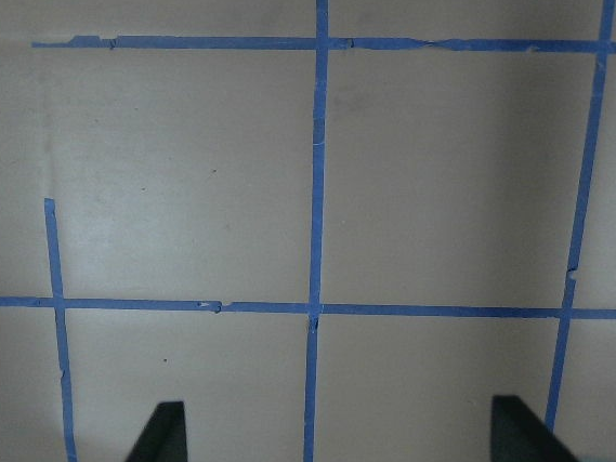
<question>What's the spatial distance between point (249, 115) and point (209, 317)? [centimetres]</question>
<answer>They're about 19.5 centimetres apart.</answer>
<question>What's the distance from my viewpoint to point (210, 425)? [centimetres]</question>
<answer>Somewhere near 51.1 centimetres.</answer>
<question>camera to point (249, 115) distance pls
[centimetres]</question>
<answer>About 44.2 centimetres from the camera.</answer>
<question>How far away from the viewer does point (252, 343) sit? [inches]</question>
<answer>I'd estimate 19.3 inches.</answer>
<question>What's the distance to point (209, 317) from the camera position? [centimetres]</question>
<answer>That's 48.5 centimetres.</answer>
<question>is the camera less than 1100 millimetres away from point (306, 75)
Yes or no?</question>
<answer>Yes</answer>
